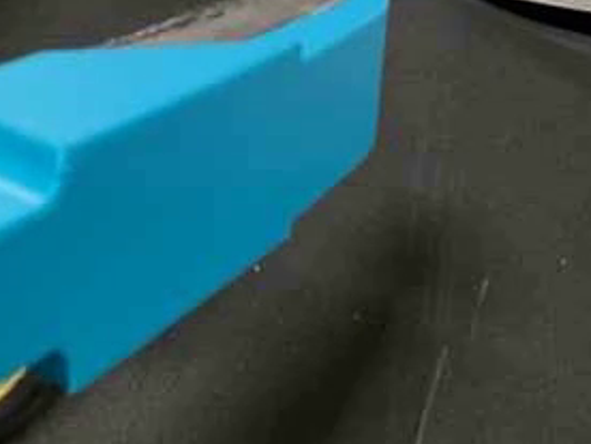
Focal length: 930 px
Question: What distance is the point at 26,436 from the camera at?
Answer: 17.9 cm

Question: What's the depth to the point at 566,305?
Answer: 21.0 cm

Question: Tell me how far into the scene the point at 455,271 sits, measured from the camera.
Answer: 21.3 cm

